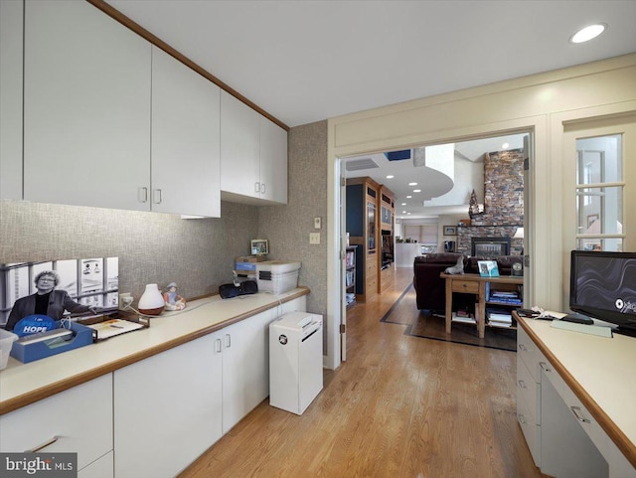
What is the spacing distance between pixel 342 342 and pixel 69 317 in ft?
7.12

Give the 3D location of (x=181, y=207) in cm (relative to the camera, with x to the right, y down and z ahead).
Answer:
(-85, -20, 163)

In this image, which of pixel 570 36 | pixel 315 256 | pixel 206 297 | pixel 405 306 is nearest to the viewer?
pixel 570 36

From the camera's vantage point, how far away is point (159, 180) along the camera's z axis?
151cm

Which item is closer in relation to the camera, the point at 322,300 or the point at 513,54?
the point at 513,54

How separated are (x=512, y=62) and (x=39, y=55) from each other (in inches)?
99.3

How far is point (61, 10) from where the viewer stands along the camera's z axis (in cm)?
113

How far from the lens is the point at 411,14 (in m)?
1.35

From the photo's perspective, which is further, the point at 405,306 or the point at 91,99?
the point at 405,306

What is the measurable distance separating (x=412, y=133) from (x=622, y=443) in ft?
6.77

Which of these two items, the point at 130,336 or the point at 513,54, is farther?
the point at 513,54

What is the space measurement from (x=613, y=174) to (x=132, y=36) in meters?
3.05

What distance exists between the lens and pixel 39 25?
1067mm

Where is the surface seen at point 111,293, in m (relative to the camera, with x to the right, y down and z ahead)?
(-1.21, 0.32, 1.54)

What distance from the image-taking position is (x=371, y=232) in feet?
19.4

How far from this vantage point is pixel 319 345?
2143 mm

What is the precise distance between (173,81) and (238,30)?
501 mm

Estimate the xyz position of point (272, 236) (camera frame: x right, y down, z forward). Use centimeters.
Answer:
(-48, -3, 278)

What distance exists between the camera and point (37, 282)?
1.25 m

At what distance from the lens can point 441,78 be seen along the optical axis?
1883 mm

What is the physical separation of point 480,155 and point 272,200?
8.60 m

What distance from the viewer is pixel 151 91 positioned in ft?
4.79

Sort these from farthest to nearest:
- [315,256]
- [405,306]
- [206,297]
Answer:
[405,306] > [315,256] > [206,297]
